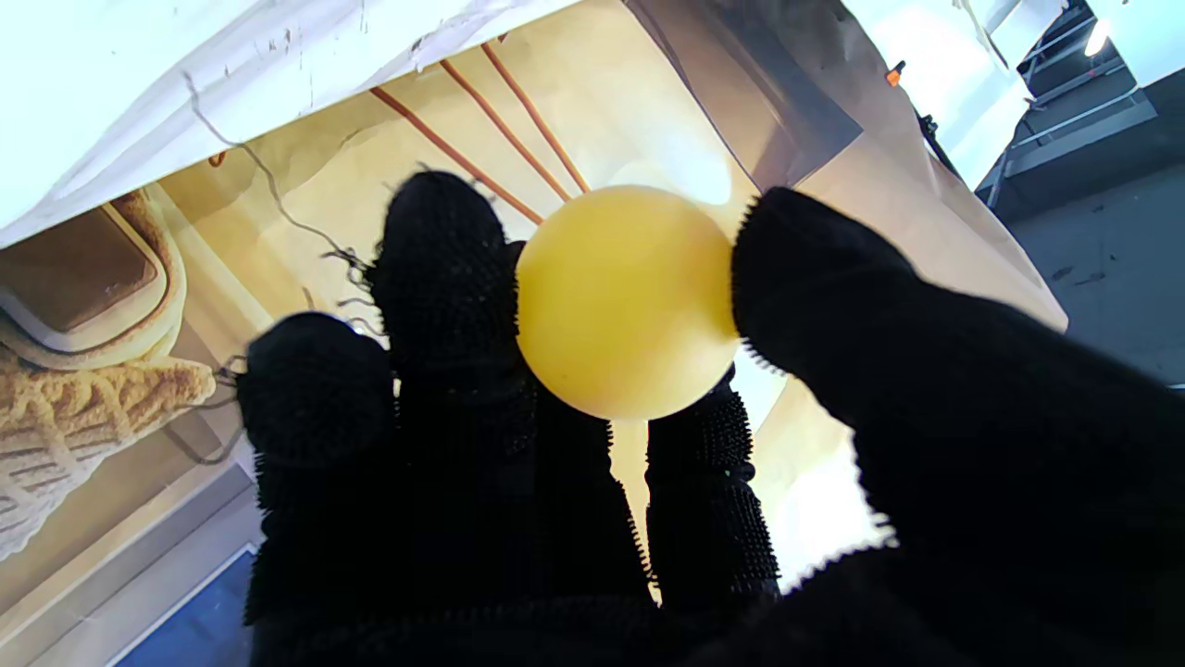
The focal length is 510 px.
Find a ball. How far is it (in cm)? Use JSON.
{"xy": [627, 330], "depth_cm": 9.1}
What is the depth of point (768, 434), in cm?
64.7
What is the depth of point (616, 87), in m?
0.697
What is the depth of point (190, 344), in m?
0.422
